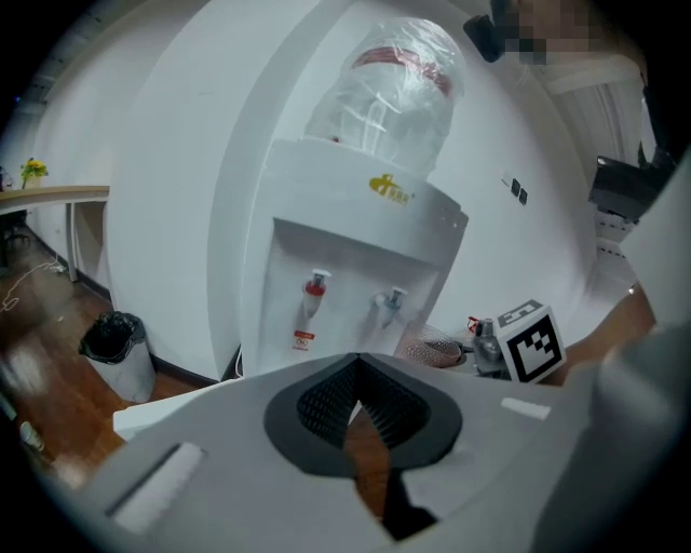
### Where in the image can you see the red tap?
[314, 286]

